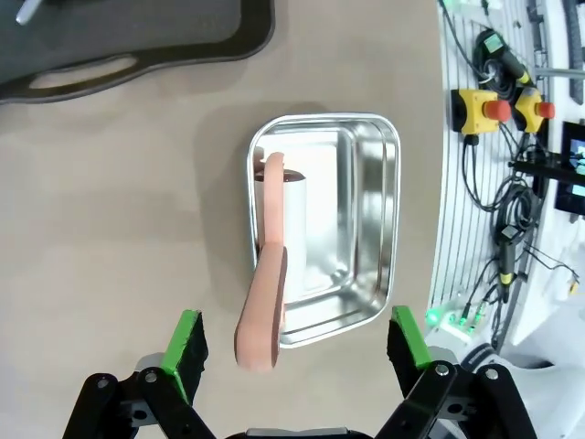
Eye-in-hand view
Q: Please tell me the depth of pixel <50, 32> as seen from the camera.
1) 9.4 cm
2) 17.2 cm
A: 2
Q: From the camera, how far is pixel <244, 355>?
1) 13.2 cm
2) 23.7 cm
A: 1
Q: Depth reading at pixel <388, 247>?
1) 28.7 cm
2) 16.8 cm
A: 1
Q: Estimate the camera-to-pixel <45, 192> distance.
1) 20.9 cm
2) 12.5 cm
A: 1
